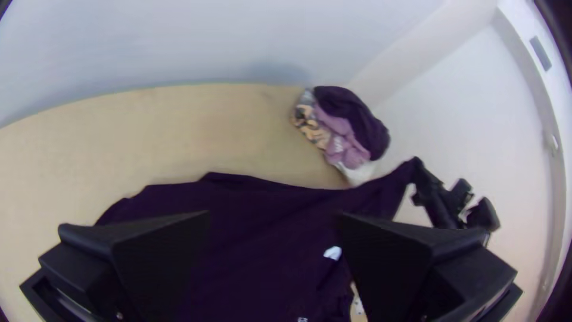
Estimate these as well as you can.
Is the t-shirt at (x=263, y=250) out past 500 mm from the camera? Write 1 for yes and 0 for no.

0

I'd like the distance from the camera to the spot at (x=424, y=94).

Roughly 1309 mm.

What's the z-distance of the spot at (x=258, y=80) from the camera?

Roughly 615 mm.

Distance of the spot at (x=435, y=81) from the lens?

Roughly 1186 mm.

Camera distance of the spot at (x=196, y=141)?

Roughly 386 mm.

